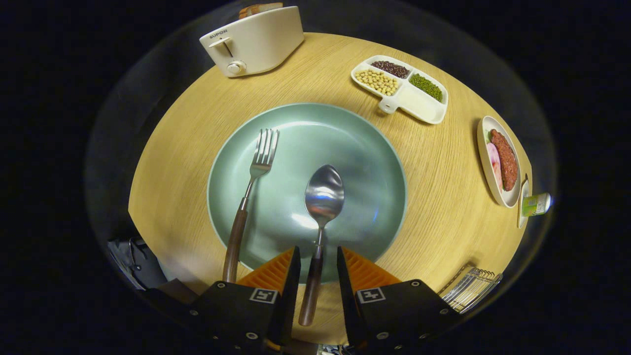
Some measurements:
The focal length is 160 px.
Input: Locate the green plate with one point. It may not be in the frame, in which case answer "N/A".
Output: (365,148)
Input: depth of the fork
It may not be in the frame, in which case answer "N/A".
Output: about 135 millimeters
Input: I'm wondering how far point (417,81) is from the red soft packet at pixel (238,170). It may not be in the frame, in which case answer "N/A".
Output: N/A
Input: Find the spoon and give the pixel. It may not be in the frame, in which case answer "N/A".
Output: (323,207)
